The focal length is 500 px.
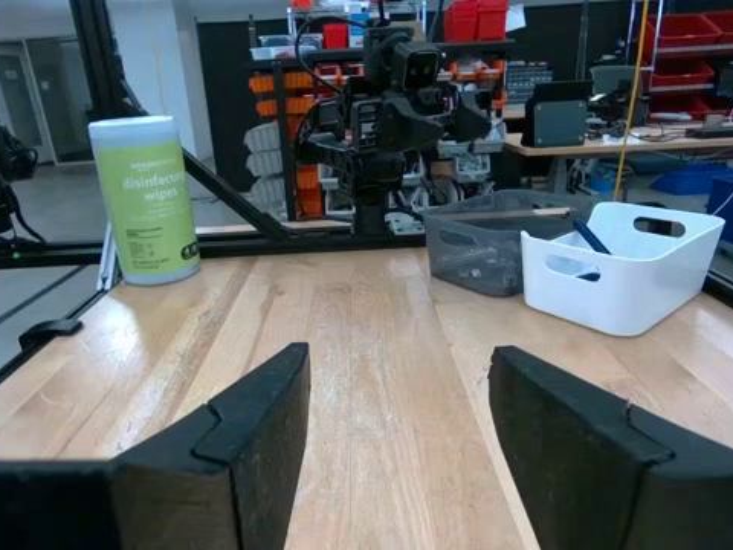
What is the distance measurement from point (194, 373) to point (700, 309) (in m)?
0.51

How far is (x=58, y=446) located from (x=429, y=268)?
444 mm

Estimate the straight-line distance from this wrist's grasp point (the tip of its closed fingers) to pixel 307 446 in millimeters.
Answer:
268

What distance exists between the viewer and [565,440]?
73 millimetres

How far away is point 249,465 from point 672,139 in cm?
276.2

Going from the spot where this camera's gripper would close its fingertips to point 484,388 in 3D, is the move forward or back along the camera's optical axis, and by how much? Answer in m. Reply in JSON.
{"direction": "forward", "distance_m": 0.300}

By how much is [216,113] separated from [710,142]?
3405 mm

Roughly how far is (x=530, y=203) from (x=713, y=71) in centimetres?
390.0

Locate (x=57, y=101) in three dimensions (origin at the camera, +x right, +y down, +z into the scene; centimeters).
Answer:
(-305.2, -170.9, 473.5)

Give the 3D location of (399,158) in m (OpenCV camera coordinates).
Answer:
(0.045, -0.165, 0.702)

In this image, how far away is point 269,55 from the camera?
2766 mm

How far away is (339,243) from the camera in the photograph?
75.6cm

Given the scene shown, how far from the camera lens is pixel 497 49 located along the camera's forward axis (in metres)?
2.37

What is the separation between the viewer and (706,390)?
0.40 meters

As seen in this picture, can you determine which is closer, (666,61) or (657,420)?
(657,420)

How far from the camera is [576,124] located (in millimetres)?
2292

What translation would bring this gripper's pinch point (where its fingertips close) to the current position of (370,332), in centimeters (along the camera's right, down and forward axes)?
(-0.3, 4.0, 40.0)

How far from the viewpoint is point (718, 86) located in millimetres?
3525

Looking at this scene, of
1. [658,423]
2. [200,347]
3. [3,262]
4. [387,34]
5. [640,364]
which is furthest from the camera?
[3,262]

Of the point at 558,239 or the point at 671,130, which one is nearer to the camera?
the point at 558,239

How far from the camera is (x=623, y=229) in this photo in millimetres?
624

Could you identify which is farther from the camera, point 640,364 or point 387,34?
point 387,34

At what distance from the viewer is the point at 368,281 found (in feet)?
2.10

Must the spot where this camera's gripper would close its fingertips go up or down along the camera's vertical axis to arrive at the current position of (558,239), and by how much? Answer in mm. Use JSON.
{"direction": "up", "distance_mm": 63}

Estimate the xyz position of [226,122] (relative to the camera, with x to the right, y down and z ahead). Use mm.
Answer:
(-1165, -1262, 4073)

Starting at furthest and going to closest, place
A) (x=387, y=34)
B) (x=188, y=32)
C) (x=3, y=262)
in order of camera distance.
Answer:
1. (x=188, y=32)
2. (x=3, y=262)
3. (x=387, y=34)

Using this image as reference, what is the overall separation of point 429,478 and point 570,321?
26.5cm
